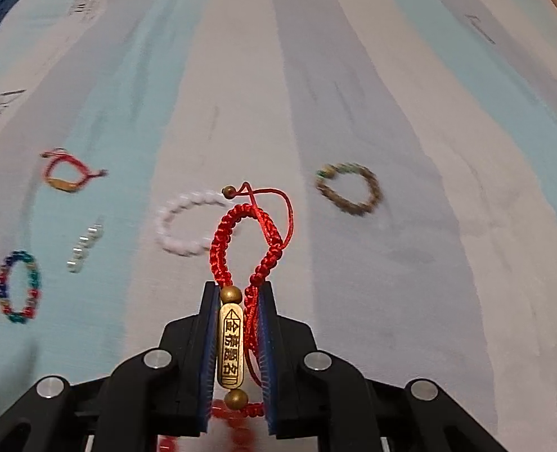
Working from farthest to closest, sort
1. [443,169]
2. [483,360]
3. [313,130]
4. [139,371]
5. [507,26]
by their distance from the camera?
[507,26], [313,130], [443,169], [483,360], [139,371]

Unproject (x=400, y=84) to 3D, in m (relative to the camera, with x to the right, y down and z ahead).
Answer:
(0.178, -0.197, 0.442)

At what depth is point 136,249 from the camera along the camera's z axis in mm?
283

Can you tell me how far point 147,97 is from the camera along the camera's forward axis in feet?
1.40

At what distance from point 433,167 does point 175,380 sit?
1.130ft

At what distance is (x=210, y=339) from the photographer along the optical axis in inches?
3.42

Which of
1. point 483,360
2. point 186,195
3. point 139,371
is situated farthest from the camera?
point 186,195

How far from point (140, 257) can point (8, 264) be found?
5.98 inches

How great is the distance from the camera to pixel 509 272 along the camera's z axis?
0.888ft

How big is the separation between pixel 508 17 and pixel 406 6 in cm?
34.1

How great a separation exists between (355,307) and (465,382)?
111 millimetres

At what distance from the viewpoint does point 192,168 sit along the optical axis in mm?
341

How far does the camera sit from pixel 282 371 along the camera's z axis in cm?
7.6

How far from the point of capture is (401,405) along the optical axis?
67 mm

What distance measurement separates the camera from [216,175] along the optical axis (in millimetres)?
335

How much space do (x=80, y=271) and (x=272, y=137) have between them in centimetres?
23.9

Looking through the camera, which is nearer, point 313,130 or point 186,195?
point 186,195

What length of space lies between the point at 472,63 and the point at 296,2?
1.249ft

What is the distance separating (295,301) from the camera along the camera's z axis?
0.26 metres

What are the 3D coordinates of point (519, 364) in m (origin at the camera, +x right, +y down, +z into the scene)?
(0.205, 0.117, 0.223)

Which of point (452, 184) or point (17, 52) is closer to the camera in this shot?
point (452, 184)

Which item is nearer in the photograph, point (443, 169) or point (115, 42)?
point (443, 169)

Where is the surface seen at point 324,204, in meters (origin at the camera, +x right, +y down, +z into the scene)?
(0.042, -0.019, 0.312)
